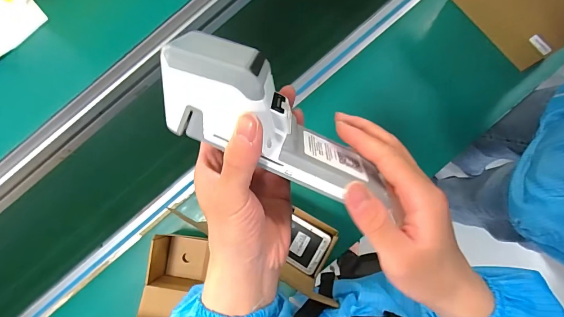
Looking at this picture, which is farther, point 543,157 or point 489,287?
point 543,157

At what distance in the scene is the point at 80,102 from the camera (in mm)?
333

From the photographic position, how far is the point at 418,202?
251mm

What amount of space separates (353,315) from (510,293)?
0.201m

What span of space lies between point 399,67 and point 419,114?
11.3 centimetres

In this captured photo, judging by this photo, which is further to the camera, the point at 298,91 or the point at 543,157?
the point at 298,91

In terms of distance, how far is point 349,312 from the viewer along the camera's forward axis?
43.1 cm

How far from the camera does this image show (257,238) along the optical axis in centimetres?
25.0

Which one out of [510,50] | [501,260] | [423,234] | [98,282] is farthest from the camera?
[501,260]

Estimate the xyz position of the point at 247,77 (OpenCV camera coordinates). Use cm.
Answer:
(-2.2, -5.2, 21.7)

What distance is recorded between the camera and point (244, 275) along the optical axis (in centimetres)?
25.9

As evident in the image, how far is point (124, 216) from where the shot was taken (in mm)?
782

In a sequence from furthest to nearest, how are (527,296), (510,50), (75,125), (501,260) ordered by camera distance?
1. (501,260)
2. (510,50)
3. (75,125)
4. (527,296)

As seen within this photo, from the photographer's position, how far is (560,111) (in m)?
0.527

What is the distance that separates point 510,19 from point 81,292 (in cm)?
104.5

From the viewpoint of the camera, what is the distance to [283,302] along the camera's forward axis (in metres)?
0.299

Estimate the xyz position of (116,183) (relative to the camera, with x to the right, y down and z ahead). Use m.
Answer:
(-0.375, 0.057, 0.759)

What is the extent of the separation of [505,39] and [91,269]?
99.3 centimetres

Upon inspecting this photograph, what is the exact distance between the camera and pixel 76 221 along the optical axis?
74.9 centimetres

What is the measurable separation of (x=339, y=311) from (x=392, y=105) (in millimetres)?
429

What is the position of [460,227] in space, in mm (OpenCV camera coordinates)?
(587, 229, 1103)

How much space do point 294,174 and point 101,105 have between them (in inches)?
9.46

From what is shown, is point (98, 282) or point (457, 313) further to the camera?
point (98, 282)
